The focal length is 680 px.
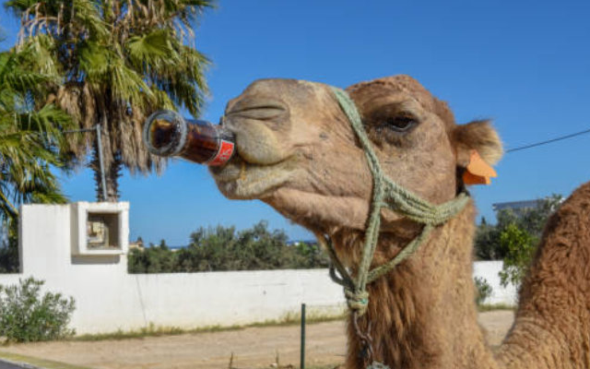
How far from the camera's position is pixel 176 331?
16.1m

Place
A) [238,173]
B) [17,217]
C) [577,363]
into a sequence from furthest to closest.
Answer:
[17,217]
[577,363]
[238,173]

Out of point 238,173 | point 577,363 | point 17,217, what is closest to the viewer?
point 238,173

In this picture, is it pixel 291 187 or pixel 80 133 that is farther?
pixel 80 133

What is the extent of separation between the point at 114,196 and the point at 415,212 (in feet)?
50.2

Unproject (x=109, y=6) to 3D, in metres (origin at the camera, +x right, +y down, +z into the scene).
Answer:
(-4.54, -4.34, 16.67)

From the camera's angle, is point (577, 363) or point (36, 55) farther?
point (36, 55)

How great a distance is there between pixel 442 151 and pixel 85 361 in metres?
10.7

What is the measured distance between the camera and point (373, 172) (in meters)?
2.51

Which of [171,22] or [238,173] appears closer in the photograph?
[238,173]

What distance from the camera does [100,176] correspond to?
1685cm

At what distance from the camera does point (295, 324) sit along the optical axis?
1757 centimetres

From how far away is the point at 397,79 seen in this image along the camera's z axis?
2.73m

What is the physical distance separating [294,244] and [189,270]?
22.2ft

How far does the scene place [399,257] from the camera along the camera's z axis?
99.9 inches

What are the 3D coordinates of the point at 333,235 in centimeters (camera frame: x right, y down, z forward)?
(14, 19, 254)

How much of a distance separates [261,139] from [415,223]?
75cm

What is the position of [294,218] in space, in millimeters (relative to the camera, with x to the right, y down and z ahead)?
(-2, 118, 2398)

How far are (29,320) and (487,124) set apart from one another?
42.7 feet

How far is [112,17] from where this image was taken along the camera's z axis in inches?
658

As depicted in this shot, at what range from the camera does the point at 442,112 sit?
9.23 ft

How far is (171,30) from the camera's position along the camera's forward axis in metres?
17.2

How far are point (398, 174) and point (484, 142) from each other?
0.48m
